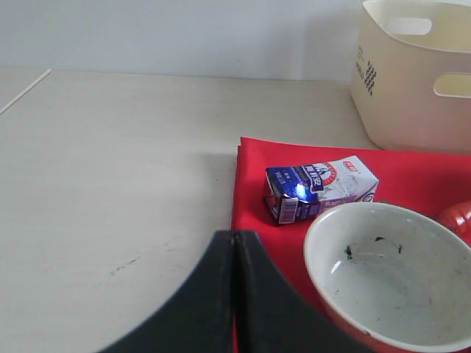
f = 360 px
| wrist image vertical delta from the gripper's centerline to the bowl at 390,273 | down: 5.0 inches |
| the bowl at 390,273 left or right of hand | right |
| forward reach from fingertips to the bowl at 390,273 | 6.1 inches |
